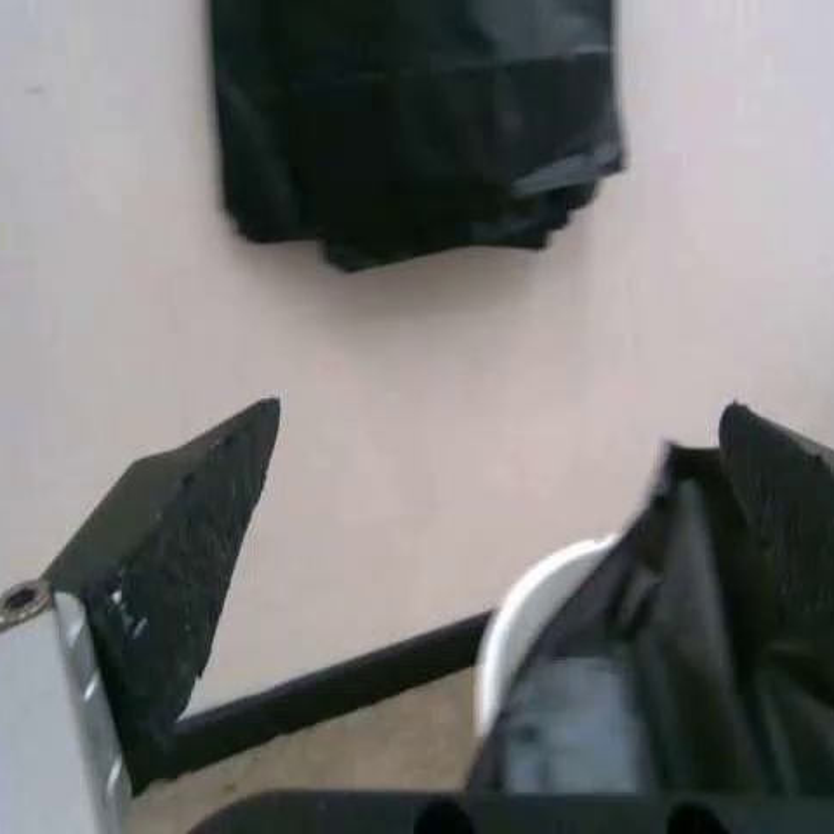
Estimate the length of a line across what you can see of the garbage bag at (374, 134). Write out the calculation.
True size ≈ 34.8 cm
Edges: (219, 134), (621, 134)
Size in pixels = 621 − 219 = 402 px
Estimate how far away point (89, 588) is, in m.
0.07
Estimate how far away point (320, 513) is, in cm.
56.9
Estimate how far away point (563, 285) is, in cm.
61.2
